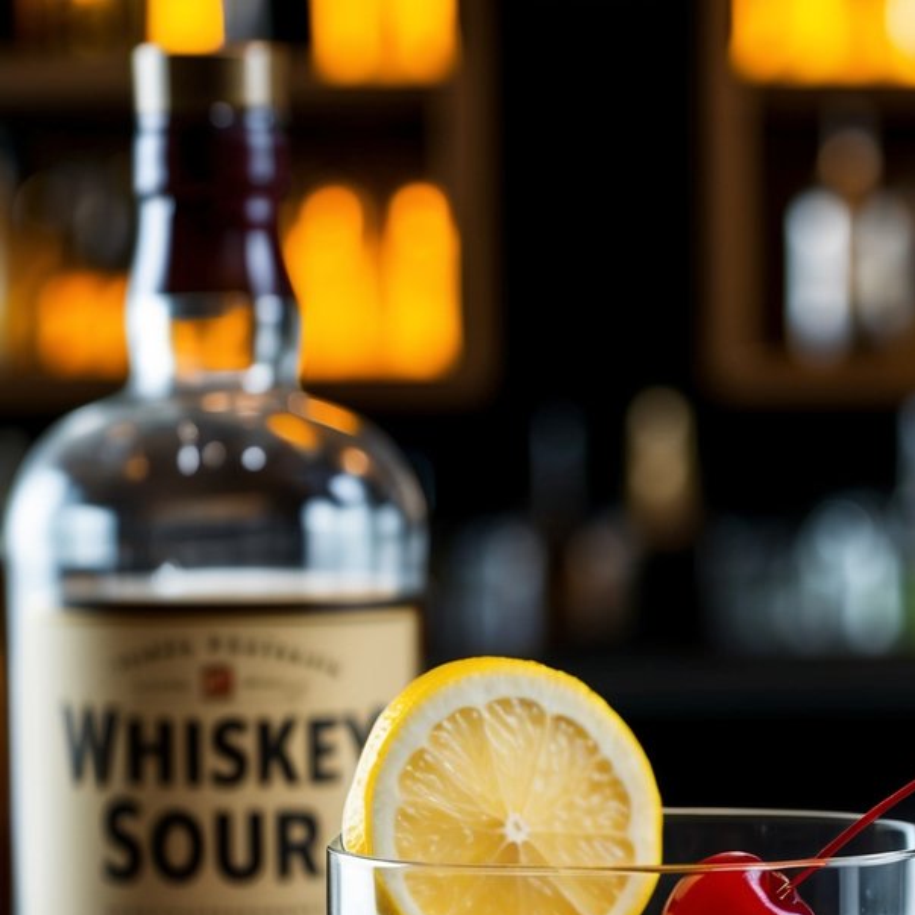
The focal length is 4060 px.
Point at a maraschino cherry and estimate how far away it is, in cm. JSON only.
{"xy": [771, 902], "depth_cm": 56.8}
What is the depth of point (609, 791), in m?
0.621
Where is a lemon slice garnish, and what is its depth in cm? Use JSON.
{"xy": [504, 809], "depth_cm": 61.9}
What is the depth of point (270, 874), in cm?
73.3
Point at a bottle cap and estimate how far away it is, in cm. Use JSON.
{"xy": [208, 79], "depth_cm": 73.1}
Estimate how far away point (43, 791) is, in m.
0.742
